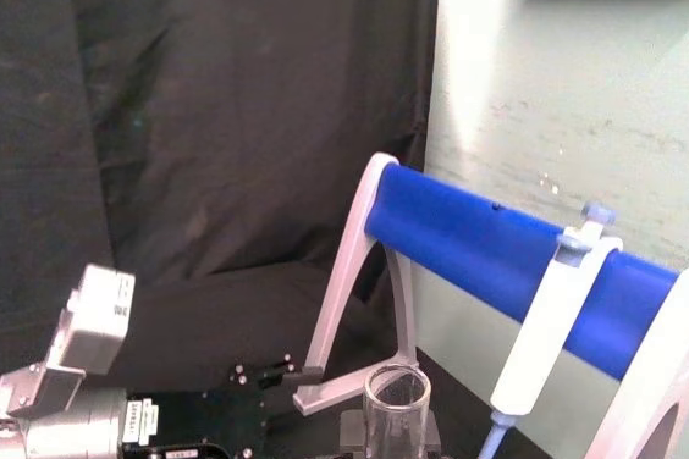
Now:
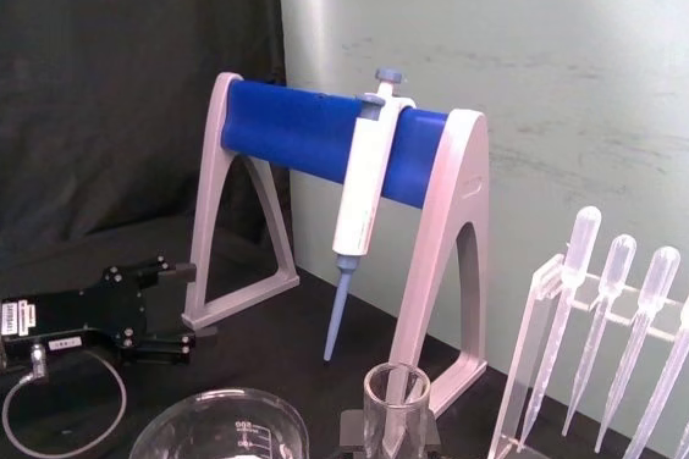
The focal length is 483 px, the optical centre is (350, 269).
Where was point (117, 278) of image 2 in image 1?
[242, 380]
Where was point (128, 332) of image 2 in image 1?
[247, 453]
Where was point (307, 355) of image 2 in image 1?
out of view
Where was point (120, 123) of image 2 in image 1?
[257, 171]
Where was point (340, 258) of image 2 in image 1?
[498, 413]
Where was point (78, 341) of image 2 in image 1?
[195, 453]
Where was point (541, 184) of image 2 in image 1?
out of view
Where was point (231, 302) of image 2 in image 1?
[346, 386]
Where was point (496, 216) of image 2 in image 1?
hidden
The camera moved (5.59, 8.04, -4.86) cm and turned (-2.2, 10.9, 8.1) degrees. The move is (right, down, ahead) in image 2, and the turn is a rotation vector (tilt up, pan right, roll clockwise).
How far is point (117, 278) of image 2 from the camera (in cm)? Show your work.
In image 1: (242, 380)
Lens distortion: small
With the camera's turn undone = (242, 380) rotated by (2.2, -10.9, -8.1) degrees = (159, 388)
Parallax in y = 388 − 278 = 110 px
Pixels from centre = 388 − 269 = 119 px
Depth = (focal length × move down − pixels from centre × move ahead) / parallax = (483 × 8.04 − 119 × (-4.86)) / 110 = (3883.32 − (-578.34)) / 110 = 4461.66 / 110 = 40.6 cm
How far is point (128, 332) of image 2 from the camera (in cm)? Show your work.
In image 1: (247, 453)
Lens distortion: small
With the camera's turn undone = (247, 453) rotated by (2.2, -10.9, -8.1) degrees = (176, 461)
Parallax in y = 461 − 332 = 129 px
Pixels from centre = 461 − 269 = 192 px
Depth = (focal length × move down − pixels from centre × move ahead) / parallax = (483 × 8.04 − 192 × (-4.86)) / 129 = (3883.32 − (-933.12)) / 129 = 4816.44 / 129 = 37.3 cm
